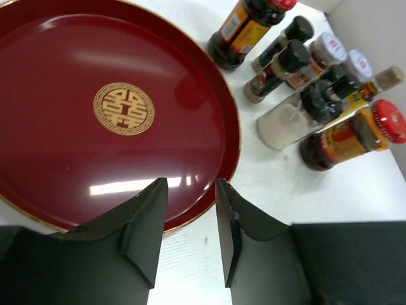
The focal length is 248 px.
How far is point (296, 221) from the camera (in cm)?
36.1
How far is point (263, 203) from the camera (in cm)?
34.4
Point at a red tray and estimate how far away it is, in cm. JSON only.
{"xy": [50, 51], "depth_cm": 27.5}
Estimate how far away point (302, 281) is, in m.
0.04
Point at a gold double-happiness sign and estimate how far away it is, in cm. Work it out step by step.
Pixel: (124, 109)
Endpoints: (95, 95), (152, 123)
Apparent size = sqrt((152 - 95)^2 + (123 - 95)^2) = 64 px
Real size ≈ 7.1 cm
Distance = focal length * real size / apparent size = 248 * 7.1 / 64 = 27.5 cm
